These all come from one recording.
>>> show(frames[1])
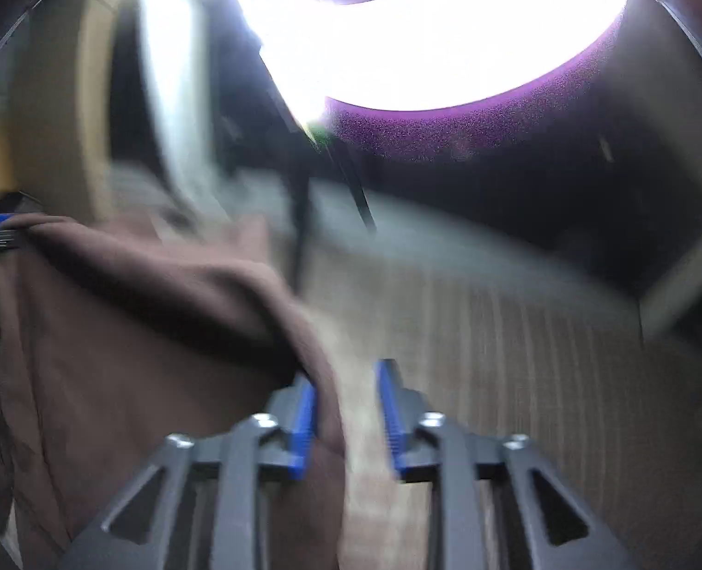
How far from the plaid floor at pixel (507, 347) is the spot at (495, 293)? 82 mm
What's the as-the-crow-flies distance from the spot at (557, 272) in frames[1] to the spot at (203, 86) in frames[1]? 603 mm
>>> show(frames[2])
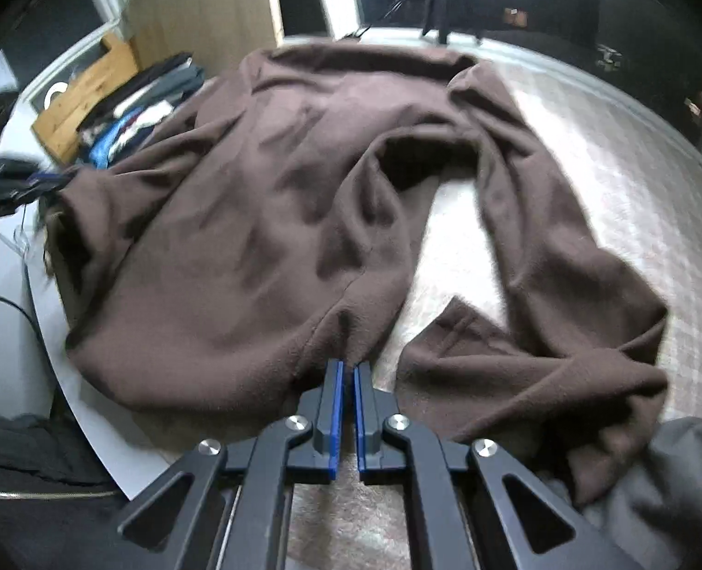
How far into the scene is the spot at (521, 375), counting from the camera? 98 mm
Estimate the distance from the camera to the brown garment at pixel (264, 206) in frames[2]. 171 mm
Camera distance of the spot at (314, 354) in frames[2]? 113 mm
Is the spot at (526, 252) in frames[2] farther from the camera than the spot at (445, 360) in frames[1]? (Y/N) N
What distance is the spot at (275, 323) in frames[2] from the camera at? 131 mm
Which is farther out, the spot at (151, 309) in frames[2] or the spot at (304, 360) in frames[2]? the spot at (151, 309) in frames[2]
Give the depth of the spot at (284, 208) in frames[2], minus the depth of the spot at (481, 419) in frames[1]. -83 mm
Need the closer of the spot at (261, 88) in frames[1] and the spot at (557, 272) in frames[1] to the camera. the spot at (261, 88) in frames[1]
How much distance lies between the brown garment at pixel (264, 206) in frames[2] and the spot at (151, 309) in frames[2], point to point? 99 mm
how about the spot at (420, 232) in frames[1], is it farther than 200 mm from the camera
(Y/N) Y
